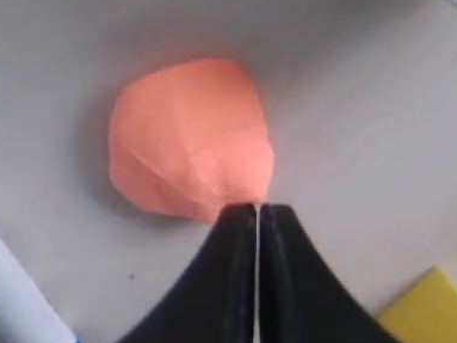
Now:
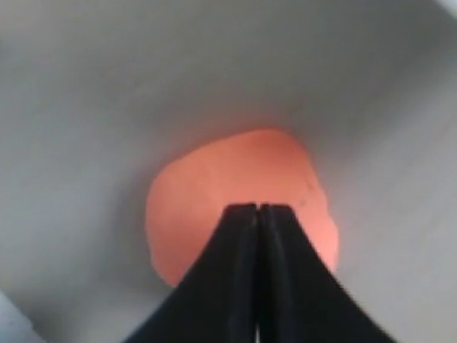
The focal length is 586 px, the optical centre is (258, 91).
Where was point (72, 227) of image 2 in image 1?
[37, 133]
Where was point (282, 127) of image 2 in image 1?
[237, 59]
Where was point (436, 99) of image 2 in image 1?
[366, 49]
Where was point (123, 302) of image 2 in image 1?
[77, 209]
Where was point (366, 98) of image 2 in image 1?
[310, 42]
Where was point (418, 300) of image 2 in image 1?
[335, 226]
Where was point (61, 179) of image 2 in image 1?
[33, 86]
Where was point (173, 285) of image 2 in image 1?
[129, 189]
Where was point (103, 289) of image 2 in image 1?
[59, 195]
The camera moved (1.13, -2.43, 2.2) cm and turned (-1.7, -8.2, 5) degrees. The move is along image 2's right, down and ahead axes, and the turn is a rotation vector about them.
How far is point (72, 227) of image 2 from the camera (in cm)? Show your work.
In image 1: (37, 133)
Lens distortion: small
Without the rotation = (37, 133) rotated by (1.7, 8.2, -5) degrees = (132, 129)
Shift in y = 129 - 227 = -98 px
Pixels from centre = 129 - 91 = 38 px
Depth = (focal length * move down - pixels from centre * move ahead) / shift = (586 * (-2.43) - 38 * 2.2) / (-98) = (-1423.98 - 83.6) / (-98) = -1507.58 / (-98) = 15.4 cm
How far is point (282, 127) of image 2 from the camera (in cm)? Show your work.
In image 1: (237, 59)
Lens distortion: small
Without the rotation = (237, 59) rotated by (1.7, 8.2, -5) degrees = (318, 40)
Shift in y = 40 - 127 = -87 px
Pixels from centre = 40 - 91 = -51 px
Depth = (focal length * move down - pixels from centre * move ahead) / shift = (586 * (-2.43) - (-51) * 2.2) / (-87) = (-1423.98 - (-112.2)) / (-87) = -1311.78 / (-87) = 15.1 cm
